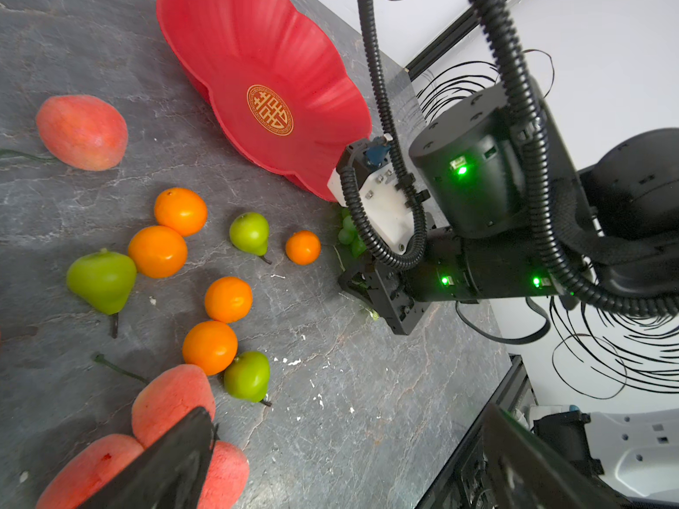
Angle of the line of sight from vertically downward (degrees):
49°
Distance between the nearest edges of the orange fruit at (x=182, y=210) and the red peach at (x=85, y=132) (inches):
1 inch
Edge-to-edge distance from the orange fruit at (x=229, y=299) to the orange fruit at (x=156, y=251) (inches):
1 inch
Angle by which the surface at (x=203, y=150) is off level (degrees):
0°
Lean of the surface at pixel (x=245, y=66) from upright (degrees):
87°
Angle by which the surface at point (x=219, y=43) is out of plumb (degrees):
53°
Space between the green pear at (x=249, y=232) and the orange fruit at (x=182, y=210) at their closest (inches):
1 inch
